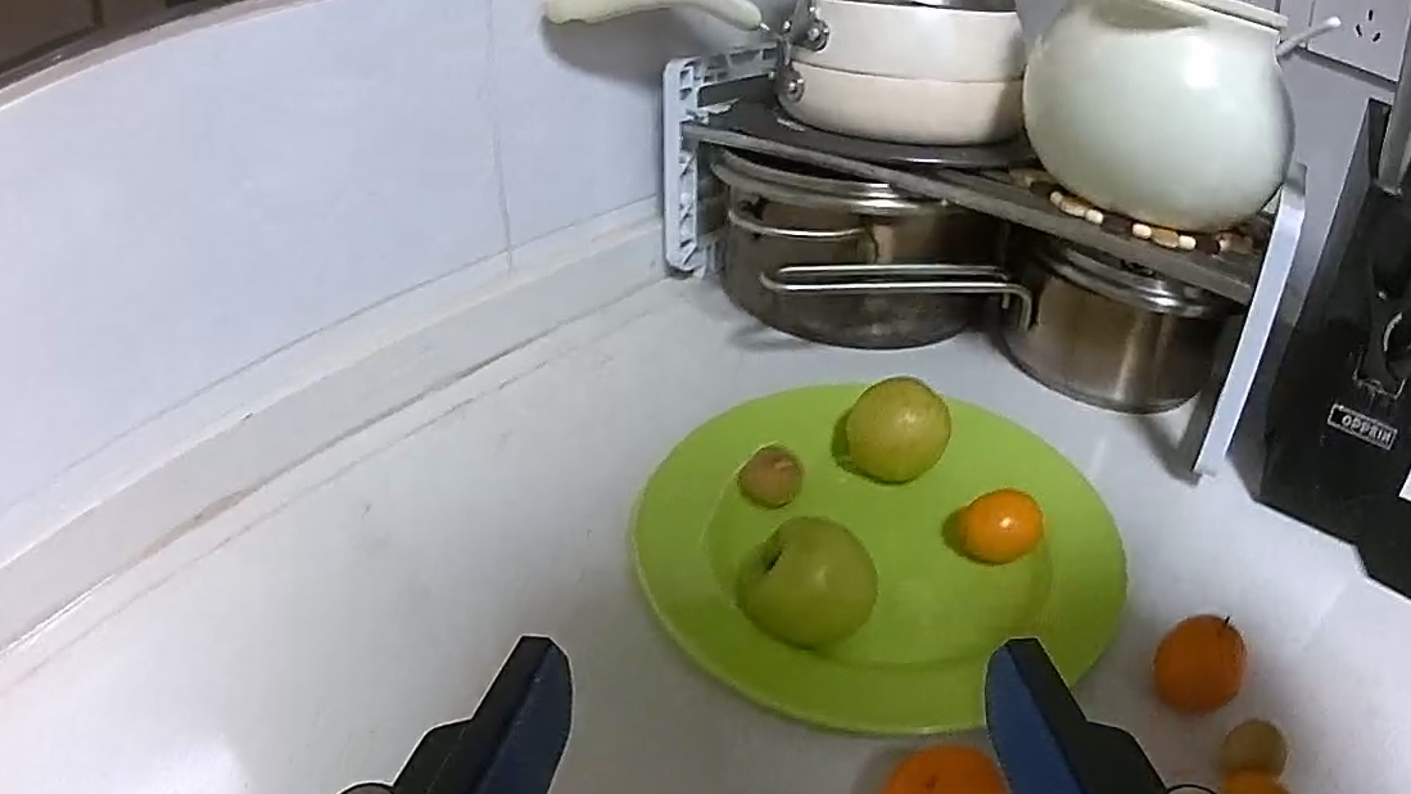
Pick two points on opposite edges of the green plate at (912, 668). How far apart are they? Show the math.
Physical size ≈ 21.7 cm
Edges: (634, 518), (1122, 605)
Size in pixels = √((1122 − 634)² + (605 − 518)²) = 496 px
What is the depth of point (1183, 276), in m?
0.35
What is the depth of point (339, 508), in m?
0.37
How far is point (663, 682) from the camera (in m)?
0.30
